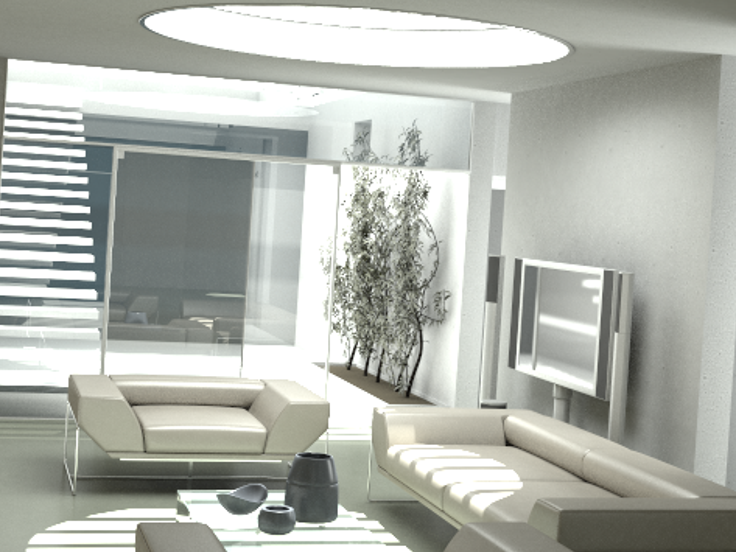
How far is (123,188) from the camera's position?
10.5 metres

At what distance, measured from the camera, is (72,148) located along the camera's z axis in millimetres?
10470

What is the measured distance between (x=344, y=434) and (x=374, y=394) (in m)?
1.64

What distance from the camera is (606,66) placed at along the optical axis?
8357 millimetres

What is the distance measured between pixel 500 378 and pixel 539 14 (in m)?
4.44

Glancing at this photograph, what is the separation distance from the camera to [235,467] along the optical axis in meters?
9.07

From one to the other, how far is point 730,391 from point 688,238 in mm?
878

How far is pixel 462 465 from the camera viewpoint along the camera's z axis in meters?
7.21

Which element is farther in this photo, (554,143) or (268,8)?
(554,143)

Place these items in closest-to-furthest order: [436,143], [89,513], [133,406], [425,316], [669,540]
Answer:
1. [669,540]
2. [89,513]
3. [133,406]
4. [436,143]
5. [425,316]

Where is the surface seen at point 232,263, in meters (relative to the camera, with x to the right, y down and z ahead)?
(-1.06, -0.10, 10.81)

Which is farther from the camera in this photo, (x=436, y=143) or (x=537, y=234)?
(x=436, y=143)

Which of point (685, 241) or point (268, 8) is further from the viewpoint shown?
point (268, 8)

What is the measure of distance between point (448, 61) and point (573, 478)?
307 centimetres

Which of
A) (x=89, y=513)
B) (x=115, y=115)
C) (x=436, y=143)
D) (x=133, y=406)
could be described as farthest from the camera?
(x=436, y=143)

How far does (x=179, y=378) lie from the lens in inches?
348

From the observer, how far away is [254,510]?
676 cm

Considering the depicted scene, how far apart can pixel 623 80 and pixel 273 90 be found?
324 cm

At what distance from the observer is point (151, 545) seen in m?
4.56

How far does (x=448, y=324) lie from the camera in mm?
11653

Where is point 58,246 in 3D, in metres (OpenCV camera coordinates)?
(-2.34, -0.23, 10.49)

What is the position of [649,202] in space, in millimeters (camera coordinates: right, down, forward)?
(1684, -438, 8216)

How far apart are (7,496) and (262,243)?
11.9ft
